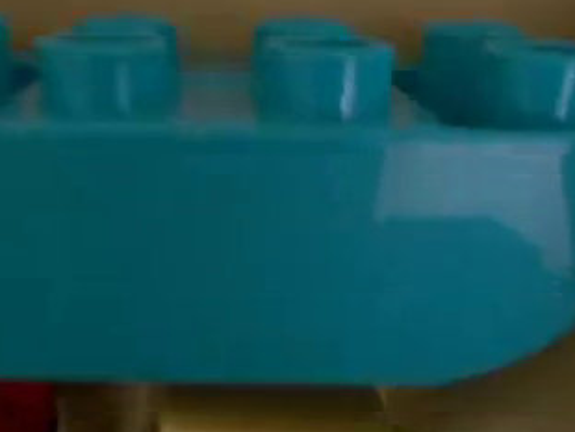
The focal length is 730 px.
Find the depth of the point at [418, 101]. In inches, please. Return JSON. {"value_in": 2.6}
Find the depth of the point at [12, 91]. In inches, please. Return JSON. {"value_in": 2.4}
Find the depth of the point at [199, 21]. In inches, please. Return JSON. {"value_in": 3.0}
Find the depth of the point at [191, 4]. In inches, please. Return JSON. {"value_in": 2.9}
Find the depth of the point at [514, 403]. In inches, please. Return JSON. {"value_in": 3.7}
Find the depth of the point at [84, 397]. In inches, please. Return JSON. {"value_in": 3.5}
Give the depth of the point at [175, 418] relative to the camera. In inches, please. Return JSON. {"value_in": 2.3}
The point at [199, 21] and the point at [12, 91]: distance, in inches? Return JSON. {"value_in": 0.9}
